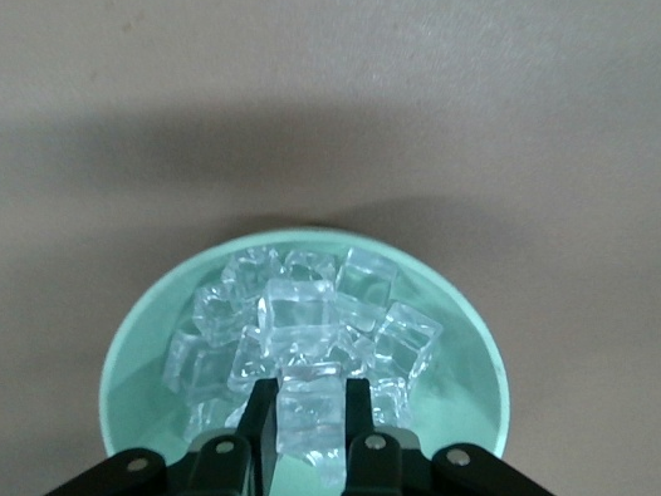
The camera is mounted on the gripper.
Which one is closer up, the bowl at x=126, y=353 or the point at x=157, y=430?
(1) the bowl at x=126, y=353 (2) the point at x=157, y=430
(1) the bowl at x=126, y=353
